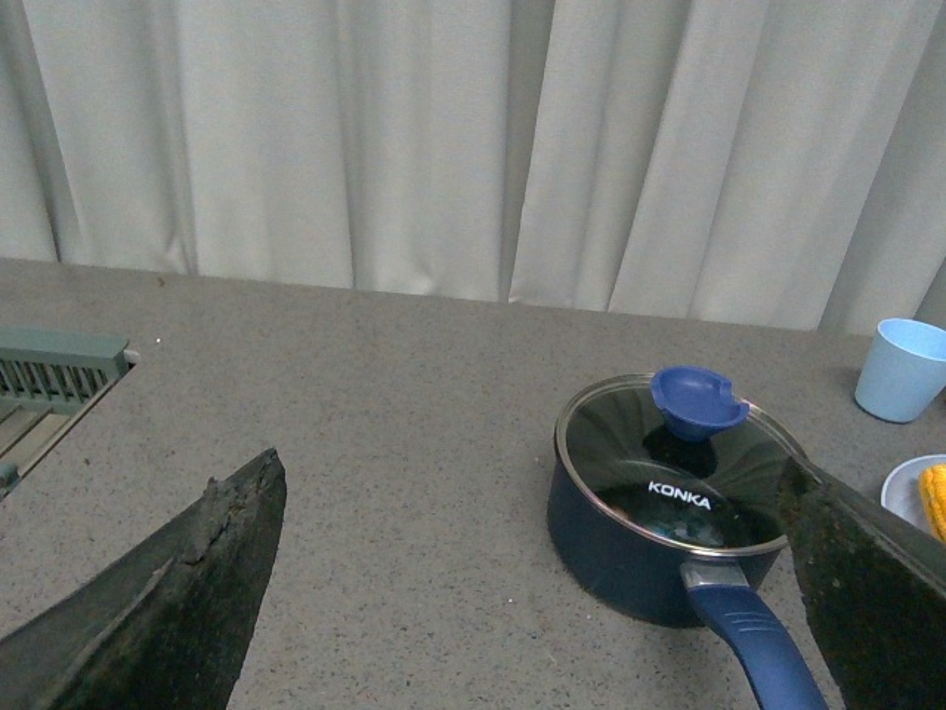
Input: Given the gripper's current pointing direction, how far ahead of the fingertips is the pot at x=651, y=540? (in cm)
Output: 16.1
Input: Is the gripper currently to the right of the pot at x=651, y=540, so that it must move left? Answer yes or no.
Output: no
